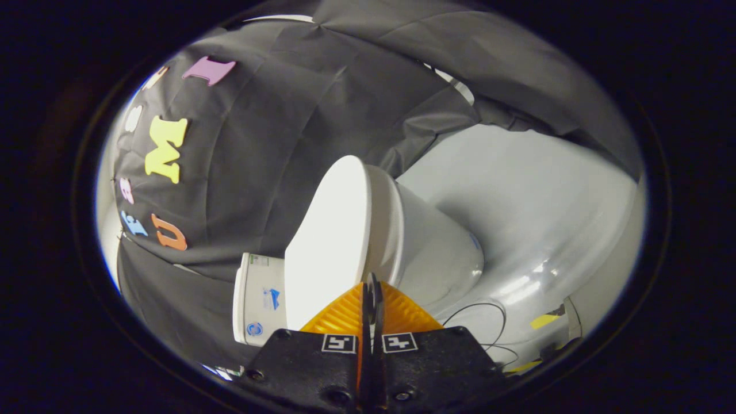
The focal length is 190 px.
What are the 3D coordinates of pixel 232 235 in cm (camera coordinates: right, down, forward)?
(-94.7, 19.8, 96.1)

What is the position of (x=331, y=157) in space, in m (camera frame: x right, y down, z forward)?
(-0.219, -0.316, 0.923)

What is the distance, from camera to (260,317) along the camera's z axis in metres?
0.35

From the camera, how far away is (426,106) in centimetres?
77.3

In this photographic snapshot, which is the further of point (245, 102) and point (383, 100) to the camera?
point (383, 100)

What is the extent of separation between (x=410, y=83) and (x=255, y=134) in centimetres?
79.6

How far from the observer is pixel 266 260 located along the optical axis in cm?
54.7

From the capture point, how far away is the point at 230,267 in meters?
1.11

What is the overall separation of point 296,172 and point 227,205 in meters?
0.49

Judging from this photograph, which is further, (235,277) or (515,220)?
(235,277)

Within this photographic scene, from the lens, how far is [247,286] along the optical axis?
16.20 inches

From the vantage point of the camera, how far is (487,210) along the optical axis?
19.79 inches

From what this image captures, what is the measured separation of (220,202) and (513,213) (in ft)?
4.38

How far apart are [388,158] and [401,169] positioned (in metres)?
0.10

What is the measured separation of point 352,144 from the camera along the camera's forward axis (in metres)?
0.91

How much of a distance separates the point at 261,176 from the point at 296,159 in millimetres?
216

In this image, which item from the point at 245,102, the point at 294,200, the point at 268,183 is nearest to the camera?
the point at 245,102

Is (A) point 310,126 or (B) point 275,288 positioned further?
(A) point 310,126

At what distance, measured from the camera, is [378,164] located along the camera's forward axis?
104.3cm

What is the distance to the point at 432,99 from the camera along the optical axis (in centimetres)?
74.0

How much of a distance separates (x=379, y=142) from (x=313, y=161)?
36.9cm

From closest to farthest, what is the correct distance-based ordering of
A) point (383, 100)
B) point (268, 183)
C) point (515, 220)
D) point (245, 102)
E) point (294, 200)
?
1. point (515, 220)
2. point (245, 102)
3. point (383, 100)
4. point (268, 183)
5. point (294, 200)

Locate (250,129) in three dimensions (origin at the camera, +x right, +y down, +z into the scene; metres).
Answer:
(-0.569, -0.428, 0.640)
